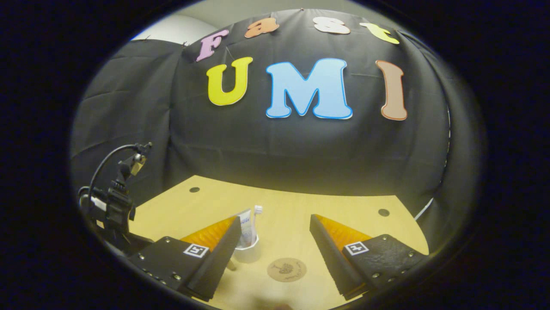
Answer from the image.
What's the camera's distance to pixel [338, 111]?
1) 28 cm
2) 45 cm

2)

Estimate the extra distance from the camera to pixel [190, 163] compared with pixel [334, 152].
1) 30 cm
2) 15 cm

1)

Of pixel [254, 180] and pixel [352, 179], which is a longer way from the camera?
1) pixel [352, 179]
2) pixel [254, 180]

2)

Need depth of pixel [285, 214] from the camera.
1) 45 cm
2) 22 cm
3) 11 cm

1)

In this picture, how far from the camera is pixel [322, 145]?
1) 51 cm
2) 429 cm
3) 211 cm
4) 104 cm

1)

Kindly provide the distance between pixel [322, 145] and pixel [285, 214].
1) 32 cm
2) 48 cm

1)

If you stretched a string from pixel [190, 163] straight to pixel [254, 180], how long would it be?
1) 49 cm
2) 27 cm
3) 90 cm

1)

